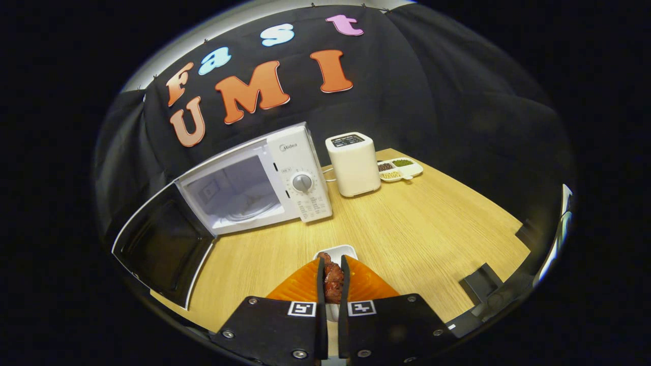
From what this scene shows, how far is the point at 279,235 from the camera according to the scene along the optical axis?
39.8cm

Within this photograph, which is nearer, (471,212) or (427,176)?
(471,212)

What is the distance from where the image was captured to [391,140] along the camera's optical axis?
0.77 meters

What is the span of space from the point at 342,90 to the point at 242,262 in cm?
82.9

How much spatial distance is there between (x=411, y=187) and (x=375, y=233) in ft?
0.71

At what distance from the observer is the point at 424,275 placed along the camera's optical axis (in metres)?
0.21

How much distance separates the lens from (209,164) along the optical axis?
30.1cm

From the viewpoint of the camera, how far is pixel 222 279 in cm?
27.8

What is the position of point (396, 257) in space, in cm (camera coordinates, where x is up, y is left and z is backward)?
(-14.3, -12.3, -26.7)

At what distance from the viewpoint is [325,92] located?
2.079ft

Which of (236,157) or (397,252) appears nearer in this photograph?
(397,252)

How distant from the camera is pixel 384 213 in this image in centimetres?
38.9

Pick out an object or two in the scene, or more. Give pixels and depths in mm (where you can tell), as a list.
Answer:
- dark block [481,282]
- wooden table [432,229]: 299 mm
- white microwave [299,168]: 323 mm
- small white dish [338,251]
- white divided tray [402,169]: 520 mm
- white toaster-like appliance [353,163]: 407 mm

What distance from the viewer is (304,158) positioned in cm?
31.4

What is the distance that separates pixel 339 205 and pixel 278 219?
6.75 inches

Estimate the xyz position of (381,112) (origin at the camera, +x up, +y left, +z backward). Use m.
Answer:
(0.430, -0.247, -0.695)

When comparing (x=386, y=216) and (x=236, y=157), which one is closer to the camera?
(x=236, y=157)

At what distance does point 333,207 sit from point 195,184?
41.0 centimetres
